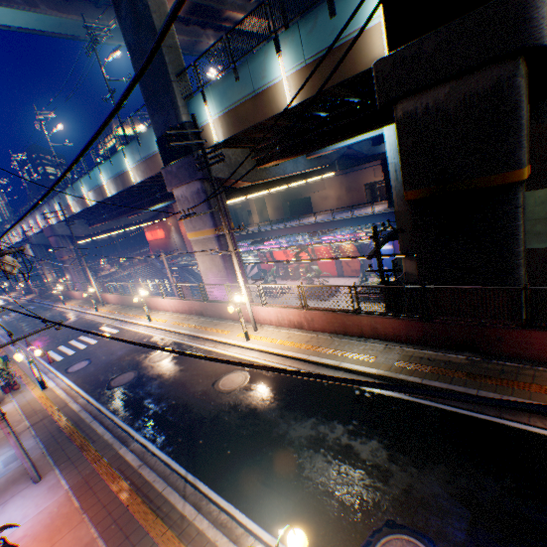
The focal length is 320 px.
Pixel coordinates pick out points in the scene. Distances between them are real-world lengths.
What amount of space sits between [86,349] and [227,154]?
49.6 ft

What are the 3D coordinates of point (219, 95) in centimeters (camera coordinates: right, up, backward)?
(-266, 862, -1590)

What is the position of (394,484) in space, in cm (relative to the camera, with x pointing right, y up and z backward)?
(259, -455, -668)

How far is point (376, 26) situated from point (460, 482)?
13065 millimetres

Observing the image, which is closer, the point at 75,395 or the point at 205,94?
the point at 75,395

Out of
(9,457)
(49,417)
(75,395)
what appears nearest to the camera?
(9,457)

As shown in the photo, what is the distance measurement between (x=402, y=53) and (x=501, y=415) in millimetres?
10372

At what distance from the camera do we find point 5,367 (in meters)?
15.7

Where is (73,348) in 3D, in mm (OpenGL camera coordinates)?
(-13483, -5116, -20700)

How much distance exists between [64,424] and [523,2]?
18.9 m

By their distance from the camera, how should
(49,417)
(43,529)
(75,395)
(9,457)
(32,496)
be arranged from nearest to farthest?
(43,529)
(32,496)
(9,457)
(49,417)
(75,395)

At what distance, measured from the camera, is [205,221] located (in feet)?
61.9

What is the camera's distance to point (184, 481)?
7982mm

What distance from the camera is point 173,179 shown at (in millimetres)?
19334

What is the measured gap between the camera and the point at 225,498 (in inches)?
285

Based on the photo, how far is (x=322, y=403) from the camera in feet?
31.9

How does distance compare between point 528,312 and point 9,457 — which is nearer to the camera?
point 528,312

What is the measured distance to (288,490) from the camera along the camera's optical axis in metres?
7.09

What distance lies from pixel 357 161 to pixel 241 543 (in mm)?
32806

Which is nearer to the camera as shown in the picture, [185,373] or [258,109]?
[185,373]

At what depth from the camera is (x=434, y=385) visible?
9044mm

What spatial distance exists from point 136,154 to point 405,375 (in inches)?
861

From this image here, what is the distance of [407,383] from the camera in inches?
377
